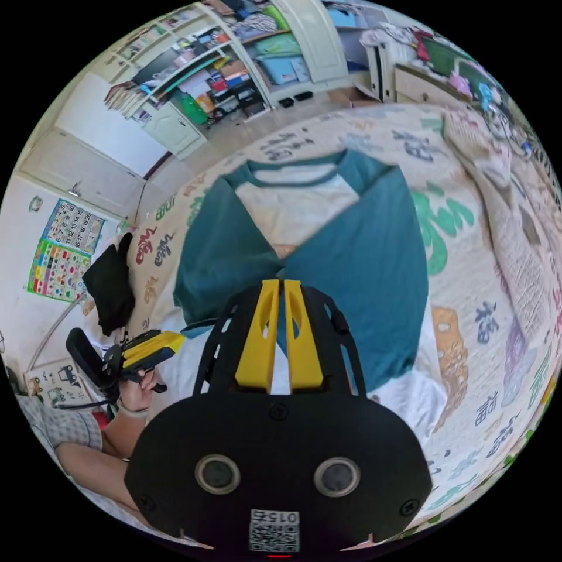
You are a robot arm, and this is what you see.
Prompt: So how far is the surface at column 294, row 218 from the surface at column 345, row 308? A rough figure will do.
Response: 6 inches.

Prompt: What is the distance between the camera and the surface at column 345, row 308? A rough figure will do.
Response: 8 inches.

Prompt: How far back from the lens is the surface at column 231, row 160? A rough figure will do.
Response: 14 inches.

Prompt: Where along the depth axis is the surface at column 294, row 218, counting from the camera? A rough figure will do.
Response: 10 inches.

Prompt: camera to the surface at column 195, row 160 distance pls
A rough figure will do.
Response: 52 inches.

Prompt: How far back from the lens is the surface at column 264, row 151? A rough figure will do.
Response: 12 inches.

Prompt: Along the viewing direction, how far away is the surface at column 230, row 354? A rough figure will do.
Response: 3 inches.

